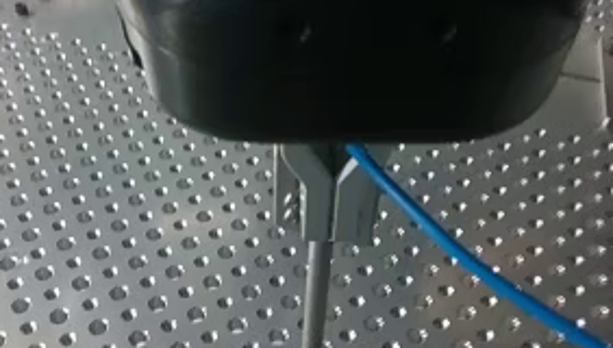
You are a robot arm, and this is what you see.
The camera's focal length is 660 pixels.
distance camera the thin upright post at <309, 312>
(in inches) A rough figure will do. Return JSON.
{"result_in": 9}
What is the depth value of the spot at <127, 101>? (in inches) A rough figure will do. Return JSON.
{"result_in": 17}
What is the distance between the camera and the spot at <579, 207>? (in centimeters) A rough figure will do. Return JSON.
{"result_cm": 37}
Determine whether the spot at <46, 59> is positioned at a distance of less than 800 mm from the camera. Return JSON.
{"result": true}
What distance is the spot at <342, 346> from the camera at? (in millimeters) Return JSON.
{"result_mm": 296}
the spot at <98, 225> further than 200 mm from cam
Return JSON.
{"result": true}
